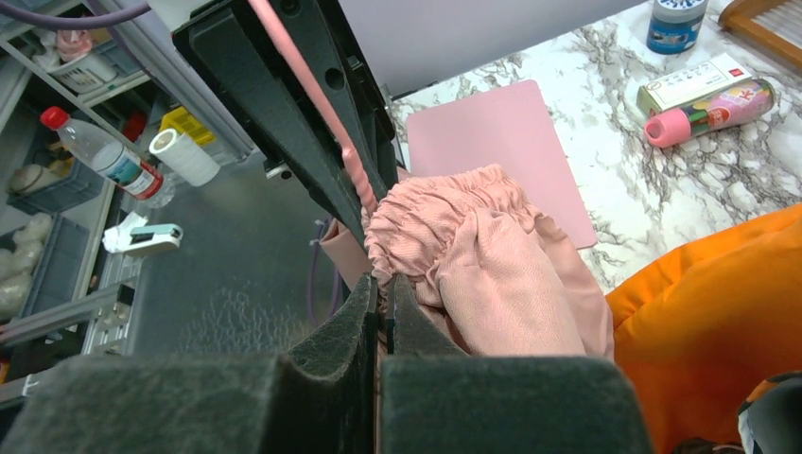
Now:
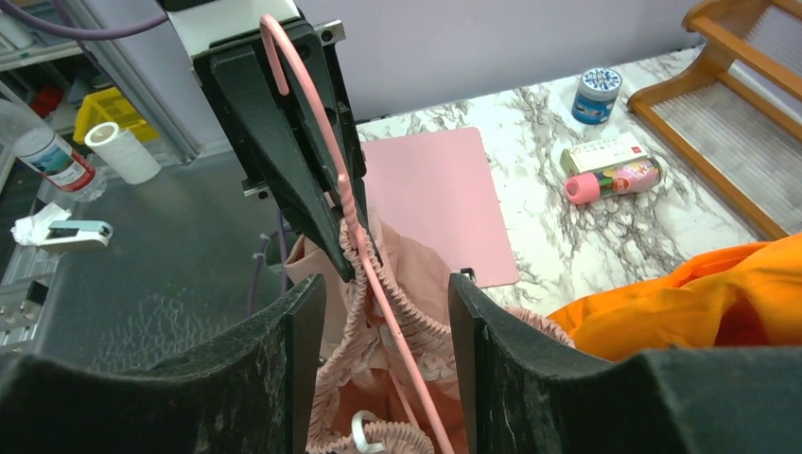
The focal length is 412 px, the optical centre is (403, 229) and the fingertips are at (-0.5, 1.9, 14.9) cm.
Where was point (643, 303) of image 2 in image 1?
[773, 239]
